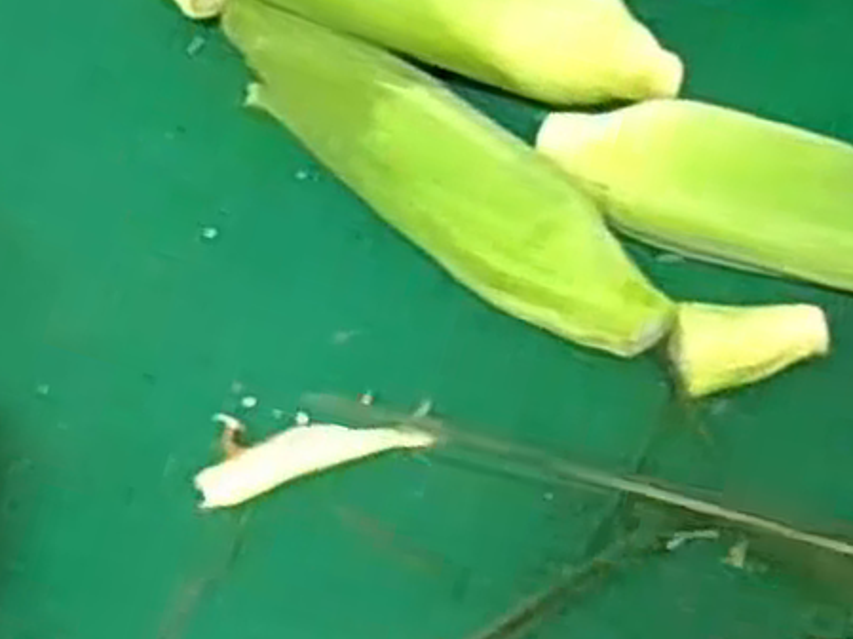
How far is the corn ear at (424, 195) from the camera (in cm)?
58.0
